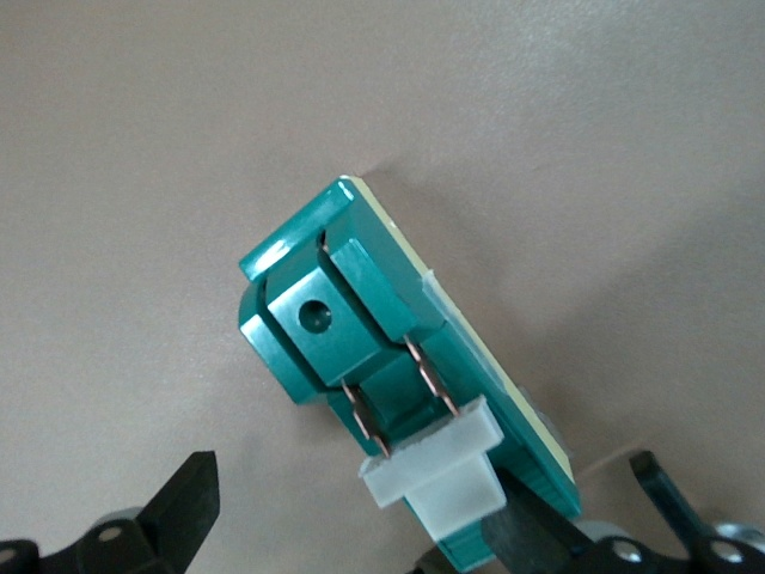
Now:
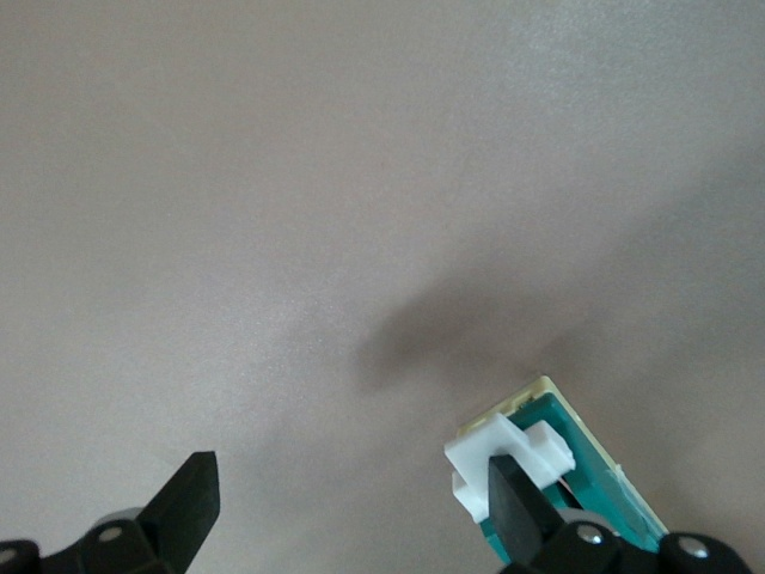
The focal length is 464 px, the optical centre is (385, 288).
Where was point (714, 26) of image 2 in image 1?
out of view
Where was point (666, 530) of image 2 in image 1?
[497, 362]
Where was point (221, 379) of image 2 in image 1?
[17, 210]
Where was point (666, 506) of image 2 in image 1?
[498, 335]
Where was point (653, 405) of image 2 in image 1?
[481, 209]
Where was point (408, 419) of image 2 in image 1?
[216, 244]
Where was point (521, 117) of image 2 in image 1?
out of view
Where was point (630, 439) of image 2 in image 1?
[457, 253]
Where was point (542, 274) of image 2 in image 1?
[354, 52]
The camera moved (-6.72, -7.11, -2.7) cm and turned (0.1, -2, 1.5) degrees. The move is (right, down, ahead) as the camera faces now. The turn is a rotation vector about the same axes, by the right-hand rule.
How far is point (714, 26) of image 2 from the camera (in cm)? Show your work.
In image 1: out of view, so can't triangulate
Depth ≈ 15.3 cm
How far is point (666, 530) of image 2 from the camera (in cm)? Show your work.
In image 1: (497, 362)
Lens distortion: small
Corrected for the turn = (497, 362) rotated by (-0.1, 2, -1.5) degrees = (516, 360)
Parallax in y = 360 − 530 = -170 px
Pixels from centre = 360 − 288 = 72 px
Depth = (focal length × move down − pixels from centre × move ahead) / parallax = (464 × (-7.11) − 72 × (-2.7)) / (-170) = (-3299.04 − (-194.4)) / (-170) = -3104.64 / (-170) = 18.3 cm
